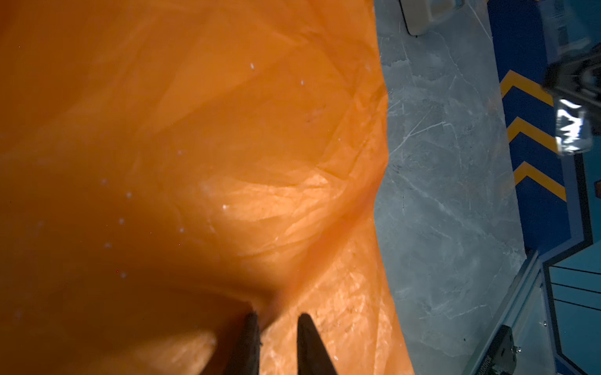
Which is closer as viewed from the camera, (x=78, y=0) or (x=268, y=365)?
(x=78, y=0)

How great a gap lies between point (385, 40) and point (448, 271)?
269mm

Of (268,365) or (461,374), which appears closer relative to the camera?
(268,365)

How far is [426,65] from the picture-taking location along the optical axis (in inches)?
12.84

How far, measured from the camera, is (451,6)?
0.899ft

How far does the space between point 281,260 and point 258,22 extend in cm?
8.6

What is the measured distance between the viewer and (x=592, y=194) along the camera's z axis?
0.51m

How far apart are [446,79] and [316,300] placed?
1.140 ft

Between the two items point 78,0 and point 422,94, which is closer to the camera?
point 78,0

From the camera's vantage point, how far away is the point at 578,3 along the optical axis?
0.44 meters

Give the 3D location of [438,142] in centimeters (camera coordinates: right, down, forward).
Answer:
(16.9, -5.3, 34.1)

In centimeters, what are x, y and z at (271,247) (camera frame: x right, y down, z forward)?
(-1.2, 2.2, 10.7)

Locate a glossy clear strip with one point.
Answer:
(571,129)

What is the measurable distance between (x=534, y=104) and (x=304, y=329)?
62.7 cm

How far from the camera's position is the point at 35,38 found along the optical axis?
0.06 metres

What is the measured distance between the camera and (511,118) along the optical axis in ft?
1.77

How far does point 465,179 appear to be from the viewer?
1.266 ft

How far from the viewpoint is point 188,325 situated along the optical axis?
0.293ft
